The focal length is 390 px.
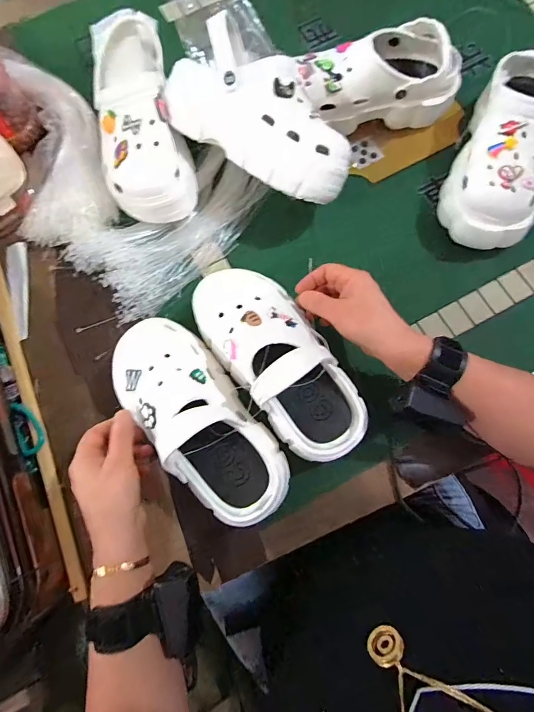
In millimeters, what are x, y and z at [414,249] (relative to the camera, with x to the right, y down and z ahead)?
(194, -141, 515)

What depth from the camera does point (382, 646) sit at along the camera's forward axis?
0.264 meters

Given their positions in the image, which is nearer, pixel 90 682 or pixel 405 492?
pixel 90 682

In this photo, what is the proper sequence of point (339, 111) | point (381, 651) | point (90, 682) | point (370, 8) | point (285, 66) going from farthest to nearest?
1. point (370, 8)
2. point (339, 111)
3. point (285, 66)
4. point (90, 682)
5. point (381, 651)

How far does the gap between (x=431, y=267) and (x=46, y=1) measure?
75.7 centimetres

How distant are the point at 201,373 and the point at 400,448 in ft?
0.815

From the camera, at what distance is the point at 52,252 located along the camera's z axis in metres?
0.538

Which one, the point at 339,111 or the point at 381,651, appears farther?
the point at 339,111

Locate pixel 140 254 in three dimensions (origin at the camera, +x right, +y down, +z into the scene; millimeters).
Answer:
(-167, -134, 515)

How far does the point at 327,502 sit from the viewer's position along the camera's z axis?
1.524ft

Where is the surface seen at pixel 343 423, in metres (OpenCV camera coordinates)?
(0.080, 0.071, 0.412)

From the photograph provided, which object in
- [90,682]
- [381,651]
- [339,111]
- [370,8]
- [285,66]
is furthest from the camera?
[370,8]

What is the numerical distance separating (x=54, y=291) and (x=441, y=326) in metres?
0.513

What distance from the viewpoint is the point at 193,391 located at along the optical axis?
0.381 m

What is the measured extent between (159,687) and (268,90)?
601 mm

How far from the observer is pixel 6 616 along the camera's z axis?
13.83 inches

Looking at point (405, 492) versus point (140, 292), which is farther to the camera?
point (140, 292)

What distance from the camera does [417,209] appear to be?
1.731ft

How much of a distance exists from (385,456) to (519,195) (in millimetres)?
348

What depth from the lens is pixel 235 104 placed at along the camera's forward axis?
45.5 centimetres

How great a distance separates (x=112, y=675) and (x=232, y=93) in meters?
0.587

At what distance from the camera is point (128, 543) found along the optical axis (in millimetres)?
352

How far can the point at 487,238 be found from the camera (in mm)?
495
